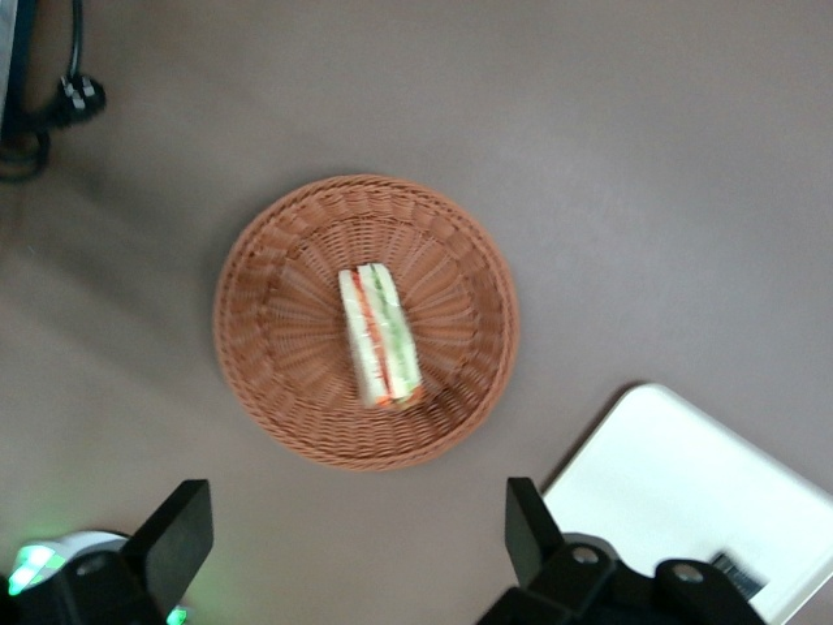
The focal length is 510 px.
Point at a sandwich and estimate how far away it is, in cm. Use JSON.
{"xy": [378, 333], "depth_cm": 45.3}
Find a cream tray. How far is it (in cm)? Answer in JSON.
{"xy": [678, 475], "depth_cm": 59.9}
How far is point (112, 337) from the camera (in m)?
0.54
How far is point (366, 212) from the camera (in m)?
0.50
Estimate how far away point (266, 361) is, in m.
0.53
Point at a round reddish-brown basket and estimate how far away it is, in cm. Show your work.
Location: (280, 261)
Edges: (214, 322), (517, 322)
Span in pixels = 517 − 214 = 303 px
Actual span ≈ 29.1 cm
Distance = focal length × actual span ÷ span in pixels = 510 × 29.1 ÷ 303 = 49.0 cm
